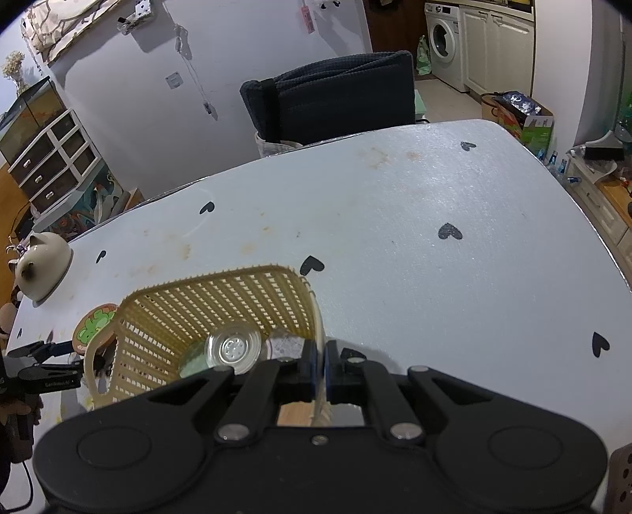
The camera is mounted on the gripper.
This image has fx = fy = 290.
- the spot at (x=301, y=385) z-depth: 8.8 cm
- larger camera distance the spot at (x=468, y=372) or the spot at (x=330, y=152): the spot at (x=330, y=152)
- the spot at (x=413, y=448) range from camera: 5.0 cm
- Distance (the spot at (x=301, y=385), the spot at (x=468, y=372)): 19.2 cm
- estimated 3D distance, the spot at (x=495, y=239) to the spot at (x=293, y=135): 48.7 cm
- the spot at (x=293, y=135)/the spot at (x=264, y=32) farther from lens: the spot at (x=264, y=32)
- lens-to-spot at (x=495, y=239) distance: 28.6 cm
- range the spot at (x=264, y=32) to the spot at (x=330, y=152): 68.1 cm
